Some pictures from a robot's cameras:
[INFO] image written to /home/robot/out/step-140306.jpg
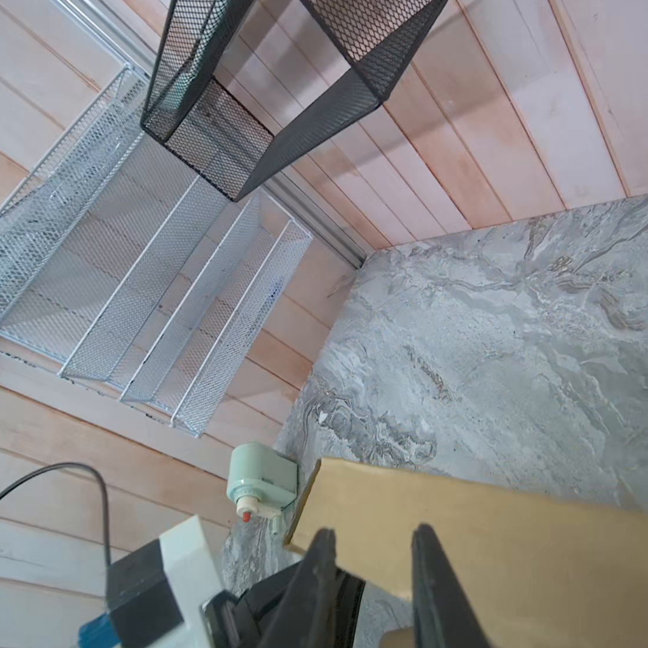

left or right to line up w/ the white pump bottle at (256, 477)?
left
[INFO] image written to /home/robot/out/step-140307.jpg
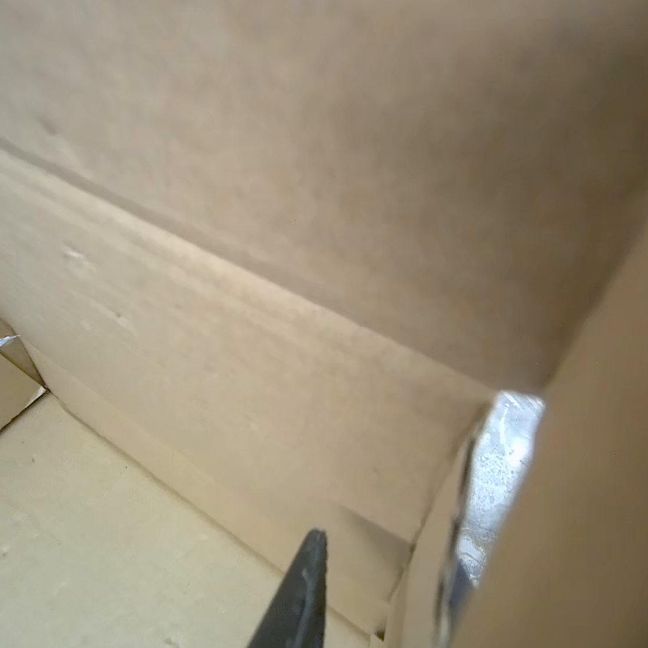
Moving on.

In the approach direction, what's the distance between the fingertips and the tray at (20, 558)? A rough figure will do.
approximately 8 cm
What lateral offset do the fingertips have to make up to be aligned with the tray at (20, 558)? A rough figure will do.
left by 19 cm
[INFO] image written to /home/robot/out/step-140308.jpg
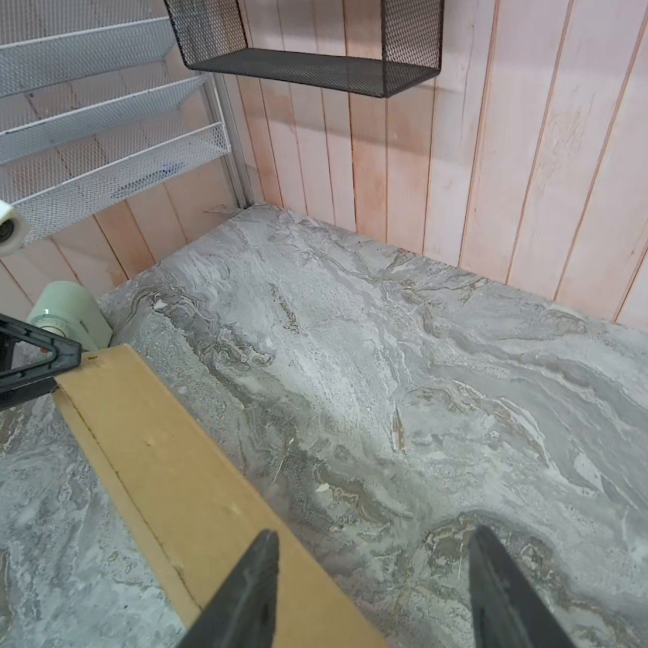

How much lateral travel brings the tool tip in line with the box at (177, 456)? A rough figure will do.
left by 11 cm
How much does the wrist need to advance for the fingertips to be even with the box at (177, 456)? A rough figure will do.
approximately 11 cm
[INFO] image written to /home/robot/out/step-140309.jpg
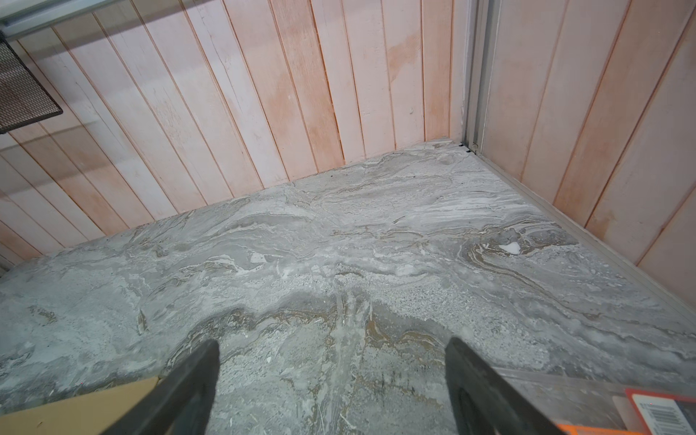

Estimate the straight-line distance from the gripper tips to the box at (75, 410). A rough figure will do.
approximately 30 cm
